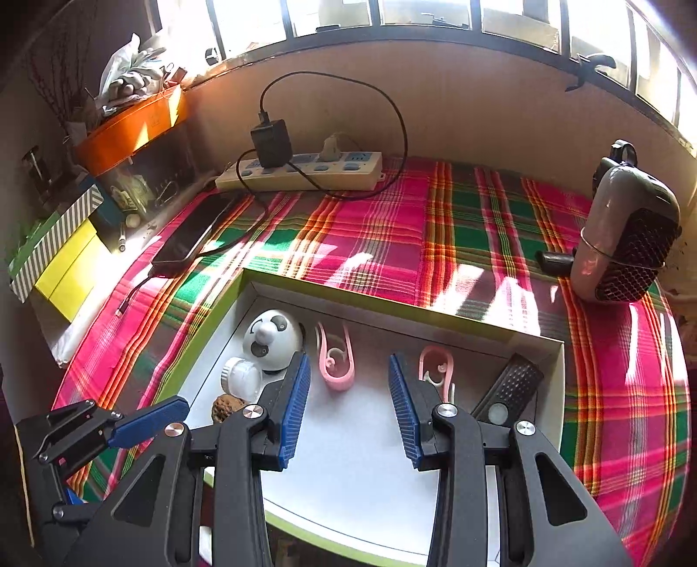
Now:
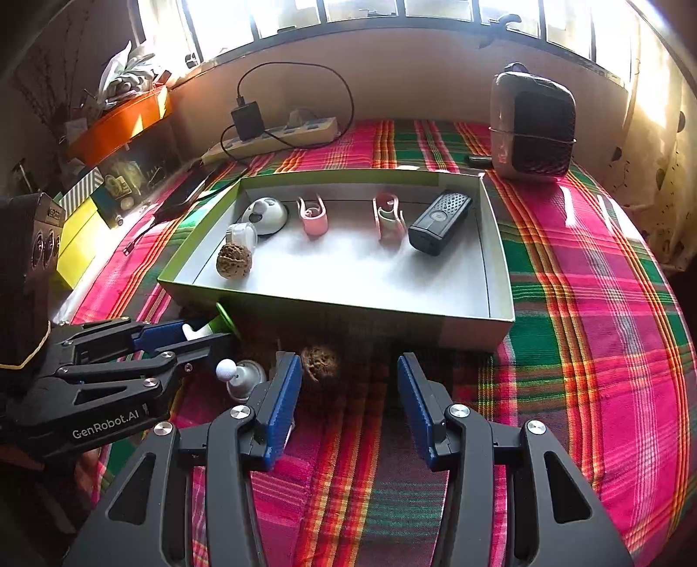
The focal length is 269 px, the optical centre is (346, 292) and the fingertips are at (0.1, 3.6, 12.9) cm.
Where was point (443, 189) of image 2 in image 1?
[512, 351]
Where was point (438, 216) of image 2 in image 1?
[498, 415]
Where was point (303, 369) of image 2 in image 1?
out of view
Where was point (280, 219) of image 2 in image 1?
[293, 347]
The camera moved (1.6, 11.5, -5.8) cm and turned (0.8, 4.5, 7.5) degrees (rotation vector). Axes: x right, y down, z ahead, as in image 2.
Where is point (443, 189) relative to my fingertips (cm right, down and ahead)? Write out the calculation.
Same point in image 1: (512, 351)
Lens distortion: too large to triangulate
Depth ~ 21.3 cm
Right of the camera ~ 8.5 cm
Down from the camera ~ -9.1 cm
Offset = (right, down, depth) - fingertips = (8.5, -9.1, 21.3) - (0.1, 3.6, 12.9) = (8.4, -12.7, 8.4) cm
Would closing now pinch that exact spot? no
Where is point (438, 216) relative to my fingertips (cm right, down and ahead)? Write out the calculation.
Same point in image 1: (498, 415)
Lens distortion: too large to triangulate
Depth ~ 18.5 cm
Right of the camera ~ 6.8 cm
Down from the camera ~ -5.6 cm
Offset = (right, down, depth) - fingertips = (6.8, -5.6, 18.5) - (0.1, 3.6, 12.9) = (6.7, -9.2, 5.6) cm
Would closing now pinch that exact spot? no
